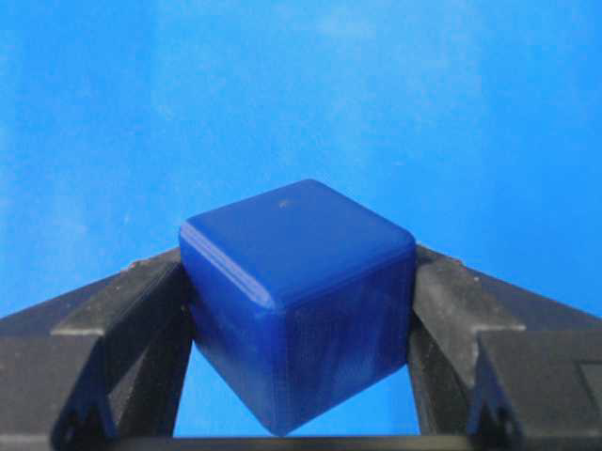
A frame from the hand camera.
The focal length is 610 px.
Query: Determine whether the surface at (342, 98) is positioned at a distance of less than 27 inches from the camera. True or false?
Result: True.
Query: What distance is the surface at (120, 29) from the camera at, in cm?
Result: Looks like 30.7 centimetres.
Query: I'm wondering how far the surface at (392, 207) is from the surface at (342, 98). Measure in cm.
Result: The distance is about 6.1 centimetres.
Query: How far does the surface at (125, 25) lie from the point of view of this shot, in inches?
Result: Its depth is about 12.1 inches.
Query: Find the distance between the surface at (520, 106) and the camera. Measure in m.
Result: Depth: 0.304 metres.
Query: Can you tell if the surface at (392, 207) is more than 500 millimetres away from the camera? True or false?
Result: False.
